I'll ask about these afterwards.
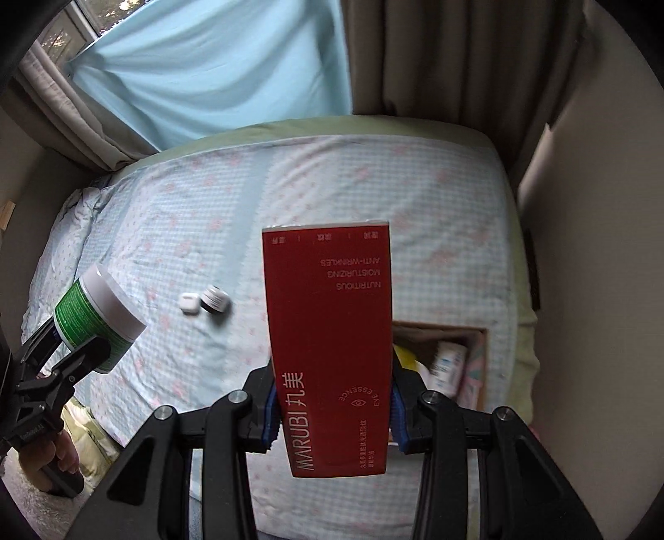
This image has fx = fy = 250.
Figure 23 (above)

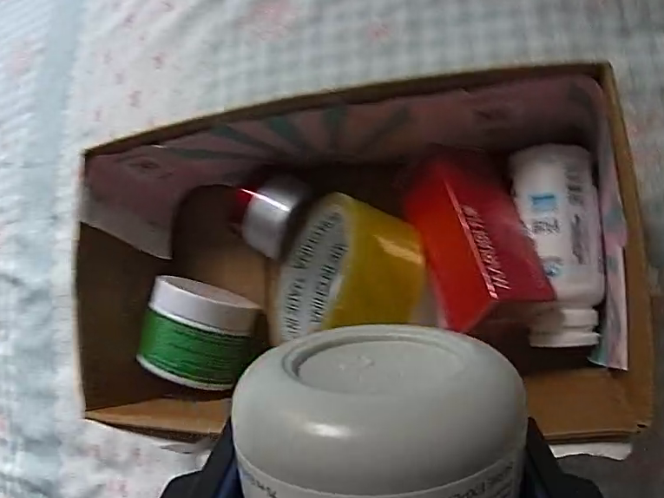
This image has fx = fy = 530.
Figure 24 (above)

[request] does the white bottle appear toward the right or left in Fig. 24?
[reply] Right.
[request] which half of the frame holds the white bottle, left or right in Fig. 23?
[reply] Right.
